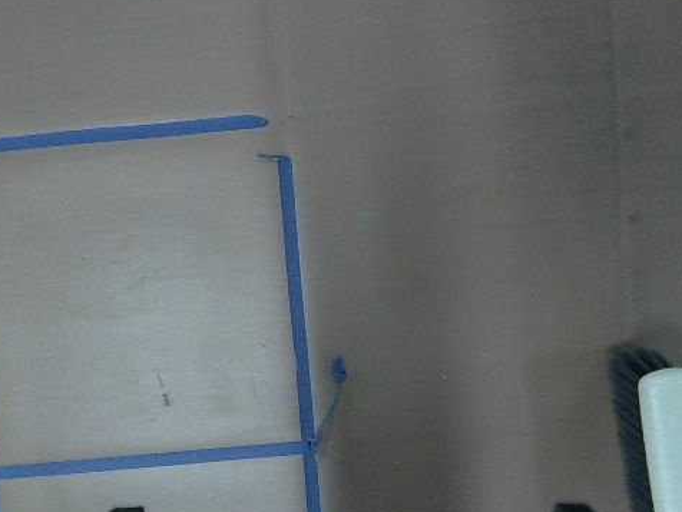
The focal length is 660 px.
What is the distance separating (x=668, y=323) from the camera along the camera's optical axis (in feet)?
1.623

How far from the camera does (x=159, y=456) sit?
1.572ft

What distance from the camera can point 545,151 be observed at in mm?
485

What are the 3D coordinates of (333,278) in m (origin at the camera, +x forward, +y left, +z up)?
(0.481, 0.006, -0.017)

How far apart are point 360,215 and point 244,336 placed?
0.398 feet

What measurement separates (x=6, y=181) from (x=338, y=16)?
26.5 cm

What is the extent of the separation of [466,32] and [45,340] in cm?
37.4

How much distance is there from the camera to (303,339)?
1.579 ft

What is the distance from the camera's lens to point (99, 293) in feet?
1.552

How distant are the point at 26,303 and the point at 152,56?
0.654 feet

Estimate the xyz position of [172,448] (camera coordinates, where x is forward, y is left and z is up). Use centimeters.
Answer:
(48.0, 12.4, -14.2)

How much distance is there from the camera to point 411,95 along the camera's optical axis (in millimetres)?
479

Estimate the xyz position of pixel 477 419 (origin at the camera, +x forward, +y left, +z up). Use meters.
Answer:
(0.490, -0.100, -0.120)

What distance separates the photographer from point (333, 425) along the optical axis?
1.592 ft

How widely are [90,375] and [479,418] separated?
0.286 m

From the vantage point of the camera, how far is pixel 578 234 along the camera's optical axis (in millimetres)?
489

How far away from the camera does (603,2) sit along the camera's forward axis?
0.484 m

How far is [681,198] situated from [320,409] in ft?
0.986
